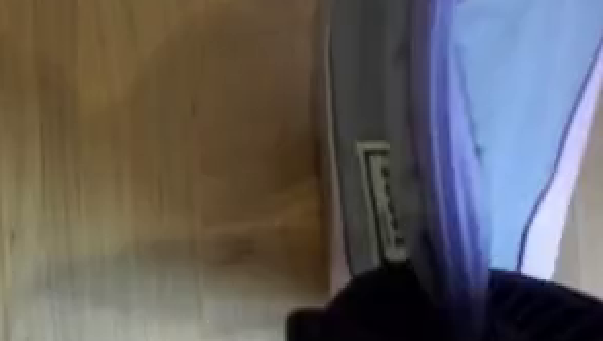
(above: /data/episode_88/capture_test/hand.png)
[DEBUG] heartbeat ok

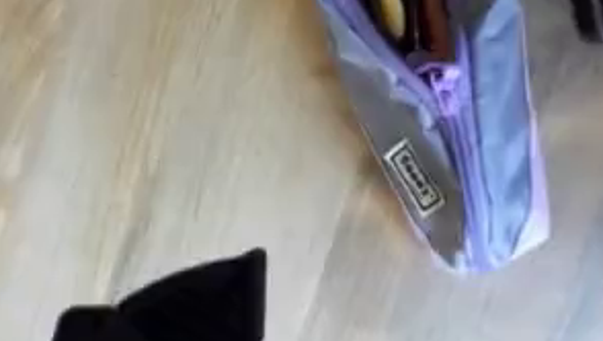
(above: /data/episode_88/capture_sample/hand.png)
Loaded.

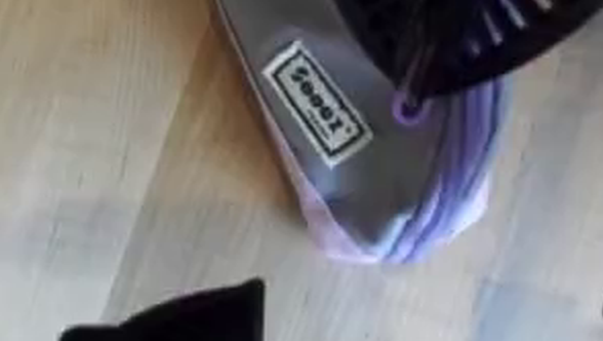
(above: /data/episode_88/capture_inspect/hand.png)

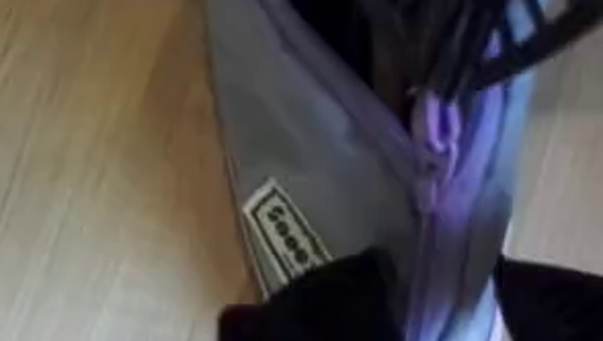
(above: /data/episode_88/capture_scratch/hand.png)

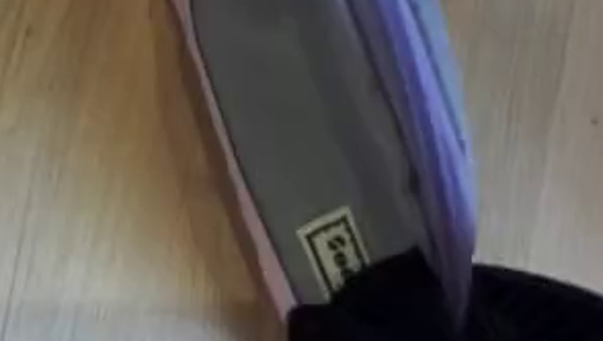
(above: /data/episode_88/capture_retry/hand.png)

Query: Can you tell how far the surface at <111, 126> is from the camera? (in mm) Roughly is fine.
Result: 282 mm
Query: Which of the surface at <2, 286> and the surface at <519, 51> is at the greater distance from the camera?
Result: The surface at <519, 51>
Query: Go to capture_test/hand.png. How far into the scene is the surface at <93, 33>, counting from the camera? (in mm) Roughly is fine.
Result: 289 mm
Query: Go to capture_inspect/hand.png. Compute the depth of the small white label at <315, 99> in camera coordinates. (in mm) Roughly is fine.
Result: 245 mm
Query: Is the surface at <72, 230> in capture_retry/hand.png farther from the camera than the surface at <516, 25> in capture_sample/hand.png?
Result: No
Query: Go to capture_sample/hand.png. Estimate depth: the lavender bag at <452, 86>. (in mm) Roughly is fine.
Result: 358 mm
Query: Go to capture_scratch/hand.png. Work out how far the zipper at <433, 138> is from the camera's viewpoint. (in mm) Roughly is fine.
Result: 180 mm
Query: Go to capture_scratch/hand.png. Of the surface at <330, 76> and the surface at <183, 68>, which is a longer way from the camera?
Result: The surface at <183, 68>
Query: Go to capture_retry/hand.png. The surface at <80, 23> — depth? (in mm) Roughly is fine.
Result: 290 mm
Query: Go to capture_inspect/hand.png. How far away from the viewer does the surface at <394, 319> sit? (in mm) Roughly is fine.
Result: 297 mm
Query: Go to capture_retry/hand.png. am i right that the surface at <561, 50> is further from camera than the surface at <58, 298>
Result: Yes
